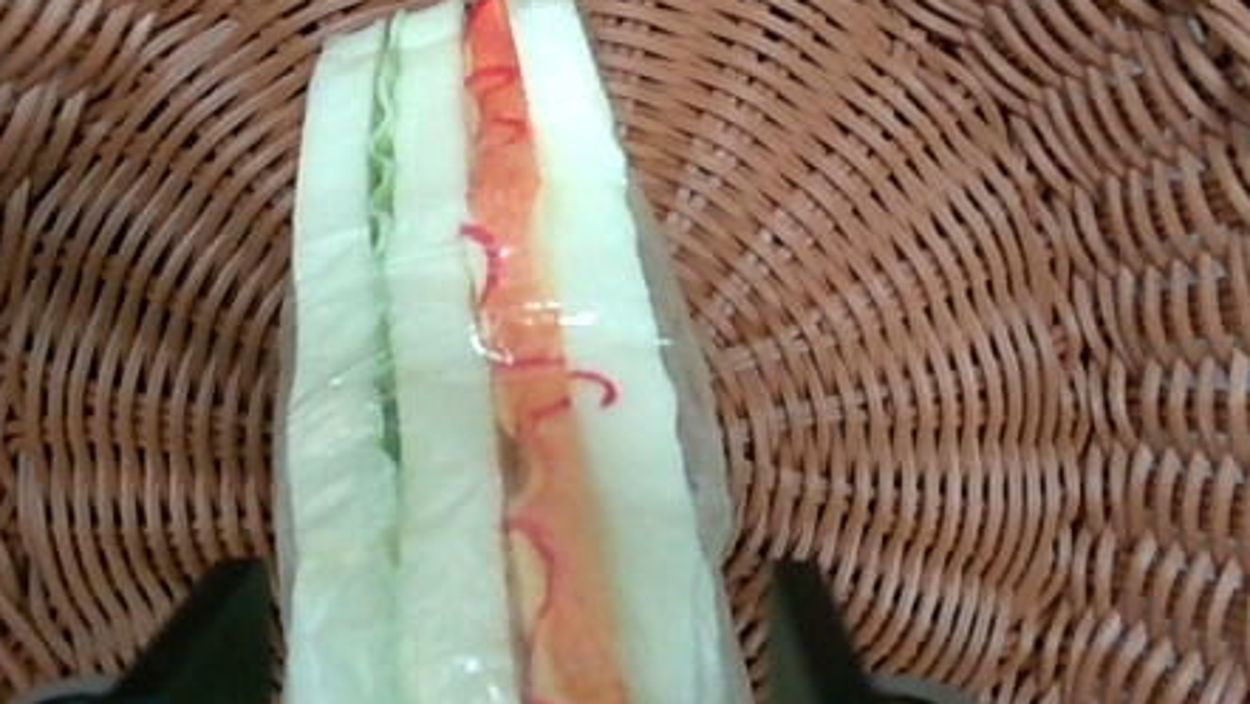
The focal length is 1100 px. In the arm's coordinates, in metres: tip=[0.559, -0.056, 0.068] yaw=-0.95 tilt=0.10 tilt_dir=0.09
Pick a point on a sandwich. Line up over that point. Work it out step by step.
Sandwich: at (501, 493)
Where the gripper would land: (525, 600)
Error right in the image ≈ -0.002 m
Error up in the image ≈ 0.026 m
Image right, in the arm's axes = (cos(yaw), sin(yaw)) = (cos(-0.95), sin(-0.95)) = (0.582, -0.813)
Image up, in the arm's axes = (-sin(yaw), cos(yaw)) = (0.813, 0.582)
Move = error right × image right + error up × image up = -0.002 × (0.582, -0.813) + 0.026 × (0.813, 0.582) = (0.020, 0.017) m
New position = tip + move = (0.559, -0.056) + (0.020, 0.017) = (0.579, -0.039) m
Length of the move = √(0.020² + 0.017²) = 0.026 m
Lined up before moving (within 0.02 m)? 0.026 ≥ 0.02, so no
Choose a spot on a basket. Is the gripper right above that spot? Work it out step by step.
Basket: at (1053, 151)
Where the gripper would land: (525, 600)
Error right in the image ≈ 0.103 m
Error up in the image ≈ 0.067 m
Image right, in the arm's axes = (cos(yaw), sin(yaw)) = (cos(-0.95), sin(-0.95)) = (0.582, -0.813)
Image up, in the arm's axes = (-sin(yaw), cos(yaw)) = (0.813, 0.582)
Move = error right × image right + error up × image up = 0.103 × (0.582, -0.813) + 0.067 × (0.813, 0.582) = (0.114, -0.045) m
New position = tip + move = (0.559, -0.056) + (0.114, -0.045) = (0.673, -0.101) m
Length of the move = √(0.114² + (-0.045)²) = 0.123 m
Lined up (within 0.02 m)? 0.123 ≥ 0.02, so no
